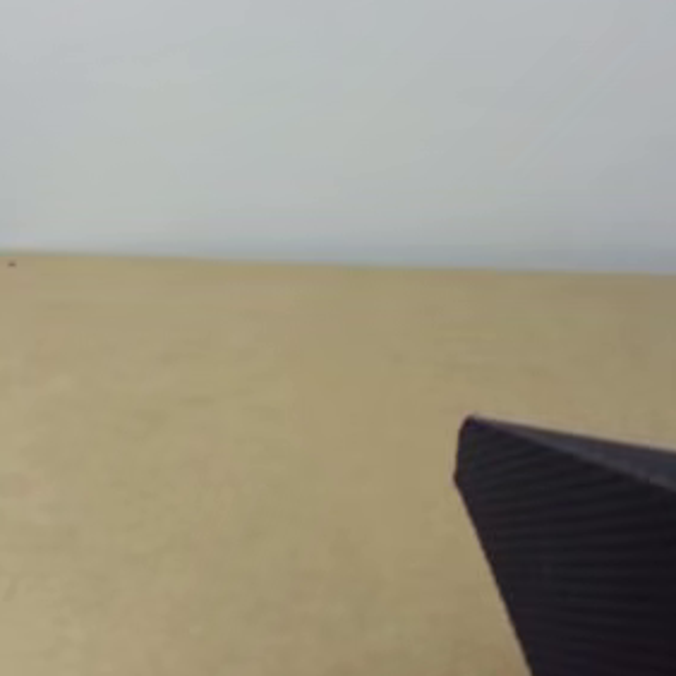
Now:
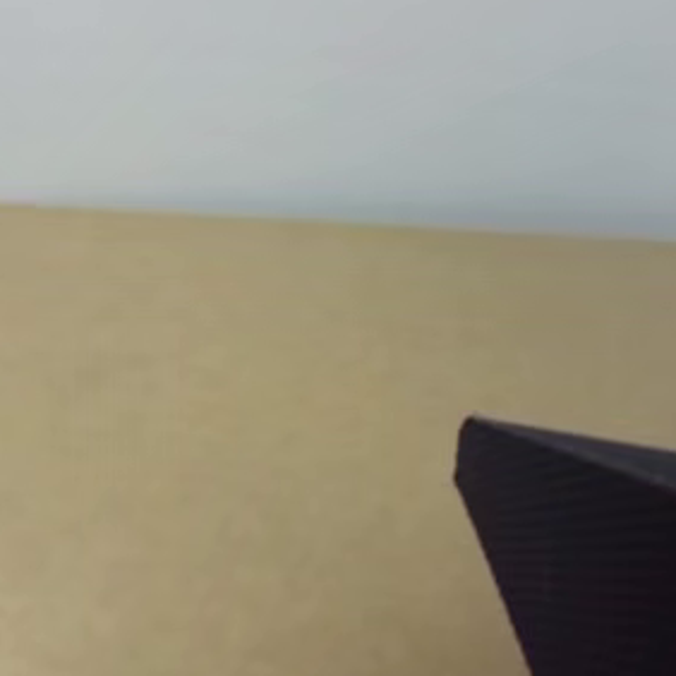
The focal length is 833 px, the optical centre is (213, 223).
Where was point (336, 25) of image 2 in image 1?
[389, 67]
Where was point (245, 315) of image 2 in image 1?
[306, 354]
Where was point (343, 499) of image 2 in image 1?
[409, 528]
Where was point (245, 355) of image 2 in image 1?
[307, 393]
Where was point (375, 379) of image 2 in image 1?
[437, 413]
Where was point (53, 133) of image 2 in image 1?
[111, 180]
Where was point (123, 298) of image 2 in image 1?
[183, 340]
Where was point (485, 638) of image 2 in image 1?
hidden
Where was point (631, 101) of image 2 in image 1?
out of view
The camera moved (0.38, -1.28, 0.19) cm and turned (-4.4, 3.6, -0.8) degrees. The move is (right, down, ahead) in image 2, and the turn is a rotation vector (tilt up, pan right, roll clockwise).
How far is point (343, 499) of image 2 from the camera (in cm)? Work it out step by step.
In image 1: (409, 528)
Lens distortion: too large to triangulate
Estimated depth ≈ 30.9 cm
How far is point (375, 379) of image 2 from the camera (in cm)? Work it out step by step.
In image 1: (437, 413)
Lens distortion: too large to triangulate
Estimated depth ≈ 39.1 cm
